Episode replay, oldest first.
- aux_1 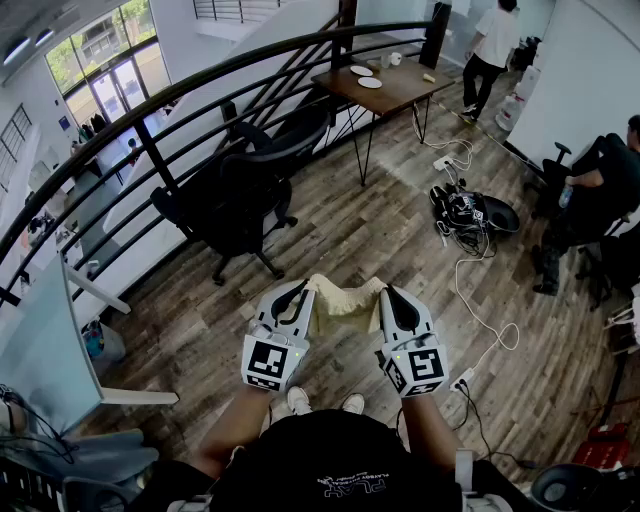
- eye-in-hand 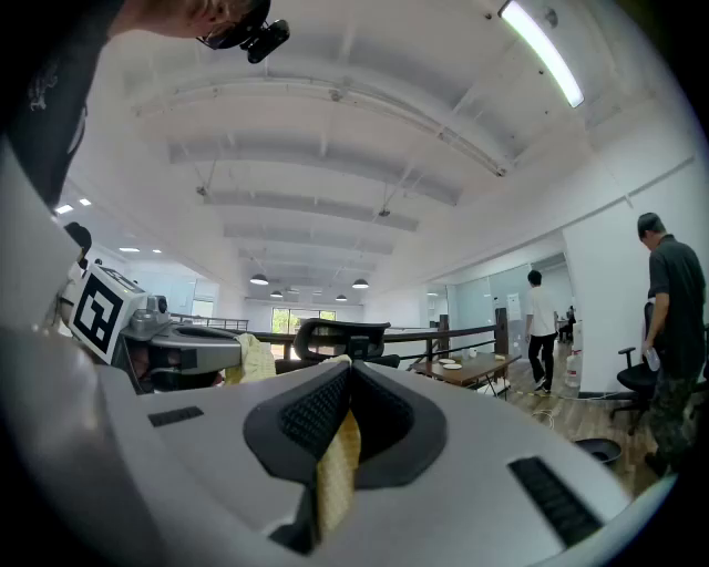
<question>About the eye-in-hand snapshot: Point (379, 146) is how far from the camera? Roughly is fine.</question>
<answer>2.2 meters</answer>
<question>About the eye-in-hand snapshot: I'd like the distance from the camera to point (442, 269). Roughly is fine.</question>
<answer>3.7 meters</answer>
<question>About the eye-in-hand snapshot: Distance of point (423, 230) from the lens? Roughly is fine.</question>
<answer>4.4 meters</answer>
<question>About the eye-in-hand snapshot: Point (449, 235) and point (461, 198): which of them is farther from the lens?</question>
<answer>Point (449, 235)</answer>
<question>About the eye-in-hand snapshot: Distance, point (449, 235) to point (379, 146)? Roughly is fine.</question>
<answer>2.5 meters</answer>
